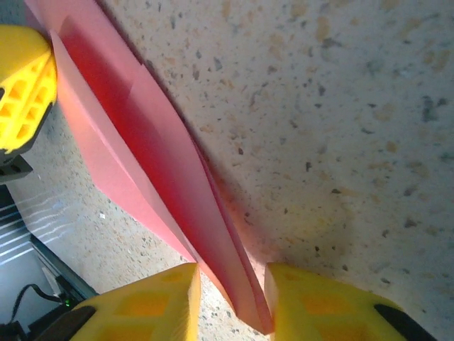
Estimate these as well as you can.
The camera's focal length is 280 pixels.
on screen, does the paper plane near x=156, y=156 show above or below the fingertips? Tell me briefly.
The paper plane near x=156, y=156 appears above the fingertips in the 2D image.

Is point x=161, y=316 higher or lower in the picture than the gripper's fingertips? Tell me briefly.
Point x=161, y=316 is lower in the picture.

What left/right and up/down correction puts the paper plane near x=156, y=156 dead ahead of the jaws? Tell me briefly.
Translate 1.2 inches to the left and 1.2 inches up.

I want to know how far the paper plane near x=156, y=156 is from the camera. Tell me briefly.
4.3 inches.

